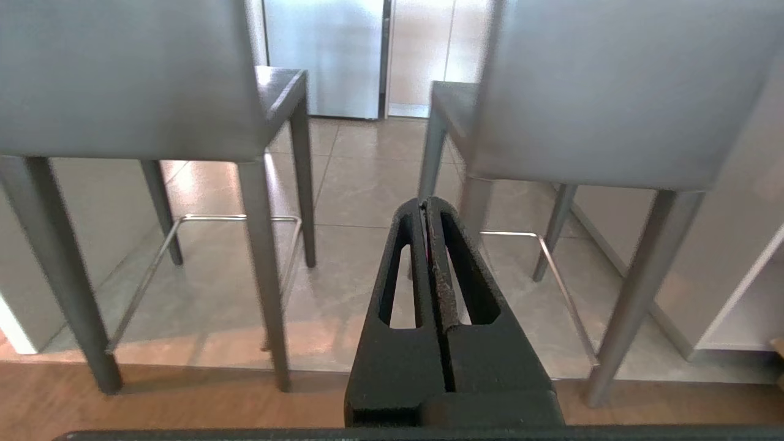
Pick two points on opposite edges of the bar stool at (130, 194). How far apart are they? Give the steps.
True size ≈ 58.3 cm
Edge pixels: (9, 197), (312, 192)
Size in the image = √((312 - 9)² + (197 - 192)²) = 303 px
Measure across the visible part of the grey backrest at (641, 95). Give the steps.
True size ≈ 36.4 cm
Edge pixels: (479, 95), (757, 95)
Size in the image = 757 - 479 = 278 px
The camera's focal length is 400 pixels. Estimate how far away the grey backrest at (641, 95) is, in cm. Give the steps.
Distance from the camera = focal length · true size / size in the image = 400 · 36.4 / 278 = 52.4 cm
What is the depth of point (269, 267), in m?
0.664
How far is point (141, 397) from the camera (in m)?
0.809
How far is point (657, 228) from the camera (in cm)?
65.2
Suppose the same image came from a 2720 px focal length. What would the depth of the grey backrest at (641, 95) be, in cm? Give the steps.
Distance from the camera = focal length · true size / size in the image = 2720 · 36.4 / 278 = 356.1 cm
